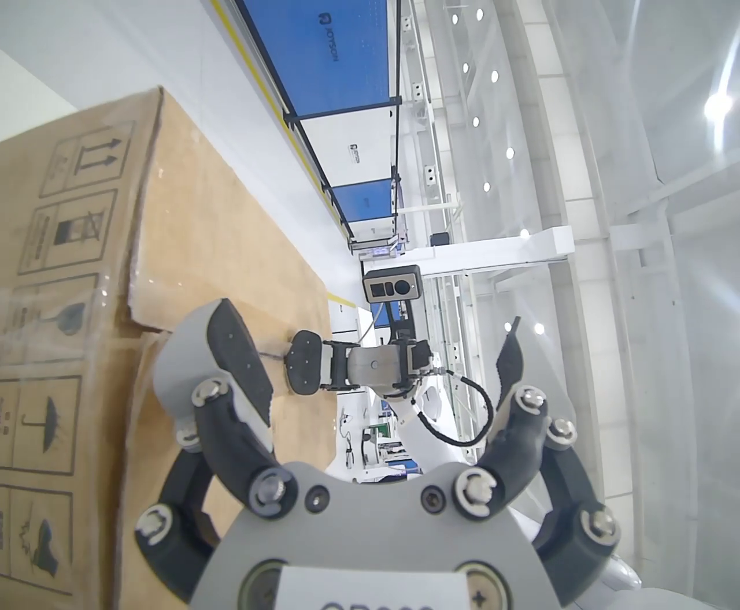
[request] Need to know the nearer one: the spot at pixel column 243, row 26 or the spot at pixel column 337, row 140.
[reply] The spot at pixel column 243, row 26.
[request] From the camera, how far is the spot at pixel column 615, row 472? Roughly is fine. Spell it out.
[reply] Four hundred twenty-three centimetres.
[request] What distance separates the spot at pixel column 158, row 47 from the spot at pixel column 243, row 26? Roughly is fine. Spell it out.
[reply] One hundred nine centimetres.
[request] Roughly how far is the spot at pixel column 615, row 472 from the spot at pixel column 589, row 256 in the actual scene? Roughly is fine. Spell it out.
[reply] Three hundred sixty-two centimetres.
[request] closer to camera: the spot at pixel column 294, row 322 or the spot at pixel column 354, row 200?
[reply] The spot at pixel column 294, row 322.
[request] What's the camera depth reading for the spot at pixel column 158, row 47? Roughly is fine. Spell it out.
[reply] One hundred seven centimetres.
[request] i need the depth for the spot at pixel column 589, row 256
Roughly is fine. Spell it out.
[reply] Four hundred sixty-one centimetres.
[request] From the spot at pixel column 294, row 322, how far is the spot at pixel column 354, row 200? Roughly is fine. Spell it out.
[reply] Four hundred thirty-eight centimetres.
